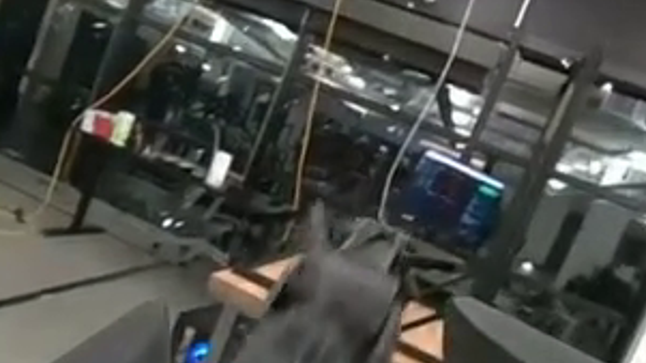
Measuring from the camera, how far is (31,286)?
3760mm

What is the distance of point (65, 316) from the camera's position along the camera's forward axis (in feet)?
11.648

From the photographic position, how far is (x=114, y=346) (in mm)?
83

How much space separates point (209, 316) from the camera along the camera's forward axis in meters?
2.917
